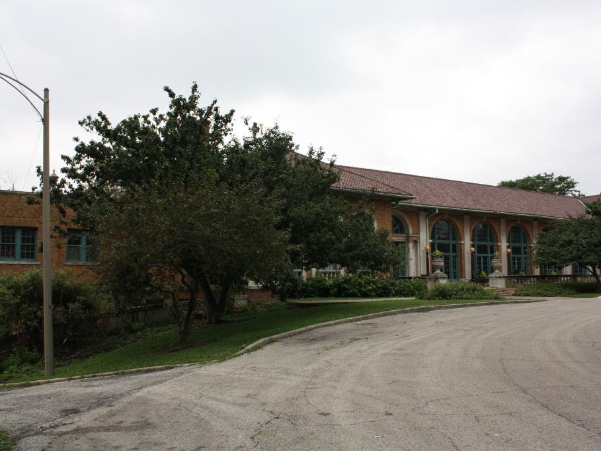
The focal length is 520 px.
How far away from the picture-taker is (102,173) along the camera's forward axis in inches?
712

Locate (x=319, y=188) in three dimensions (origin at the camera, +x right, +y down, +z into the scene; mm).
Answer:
(738, -1405, 20005)

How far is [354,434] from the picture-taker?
5551mm

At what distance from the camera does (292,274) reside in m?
19.0

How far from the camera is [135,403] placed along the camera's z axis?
7701mm

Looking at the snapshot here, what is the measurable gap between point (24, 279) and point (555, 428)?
19.1 m

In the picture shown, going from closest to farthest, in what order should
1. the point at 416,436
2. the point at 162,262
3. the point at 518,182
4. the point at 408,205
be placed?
the point at 416,436 < the point at 162,262 < the point at 408,205 < the point at 518,182

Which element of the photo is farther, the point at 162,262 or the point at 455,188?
the point at 455,188

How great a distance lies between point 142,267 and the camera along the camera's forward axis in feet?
43.8

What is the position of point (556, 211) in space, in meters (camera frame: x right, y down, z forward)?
(22.84, -1.21, 46.15)

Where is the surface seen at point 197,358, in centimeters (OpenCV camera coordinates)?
(-232, 300, 1180)

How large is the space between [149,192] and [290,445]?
10018 mm

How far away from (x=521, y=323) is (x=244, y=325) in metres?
9.35

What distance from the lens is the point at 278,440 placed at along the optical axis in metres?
5.52

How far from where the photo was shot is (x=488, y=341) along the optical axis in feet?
37.9

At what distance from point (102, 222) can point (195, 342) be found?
182 inches

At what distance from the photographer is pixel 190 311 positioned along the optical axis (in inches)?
603

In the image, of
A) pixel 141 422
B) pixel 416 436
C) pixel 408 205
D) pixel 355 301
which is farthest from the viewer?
pixel 408 205

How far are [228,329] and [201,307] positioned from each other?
866 cm

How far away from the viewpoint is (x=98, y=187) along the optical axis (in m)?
17.9

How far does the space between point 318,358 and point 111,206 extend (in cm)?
732

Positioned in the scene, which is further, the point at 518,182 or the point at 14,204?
the point at 518,182

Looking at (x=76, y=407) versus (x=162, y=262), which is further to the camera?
(x=162, y=262)
